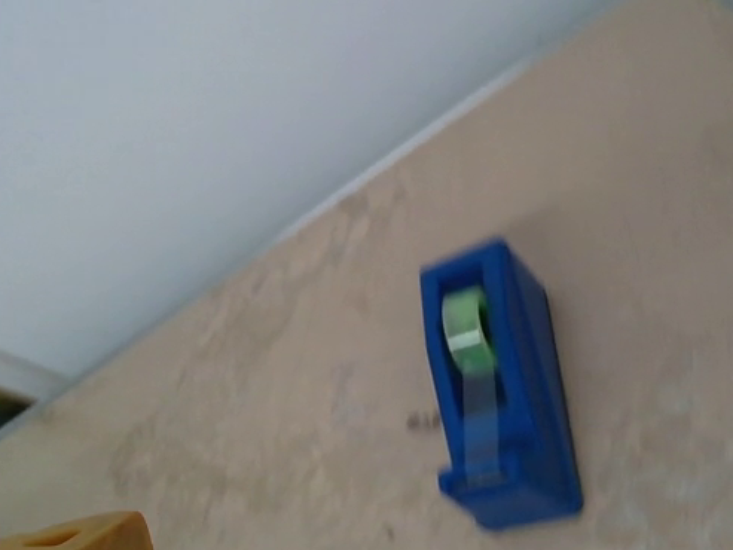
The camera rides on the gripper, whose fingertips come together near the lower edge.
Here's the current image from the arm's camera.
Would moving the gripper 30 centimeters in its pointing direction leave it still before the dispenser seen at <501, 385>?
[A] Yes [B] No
[B]
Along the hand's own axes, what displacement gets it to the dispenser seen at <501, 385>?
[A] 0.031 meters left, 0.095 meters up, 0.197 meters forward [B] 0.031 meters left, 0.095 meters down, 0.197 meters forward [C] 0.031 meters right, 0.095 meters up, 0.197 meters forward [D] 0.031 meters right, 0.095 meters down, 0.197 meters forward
[D]
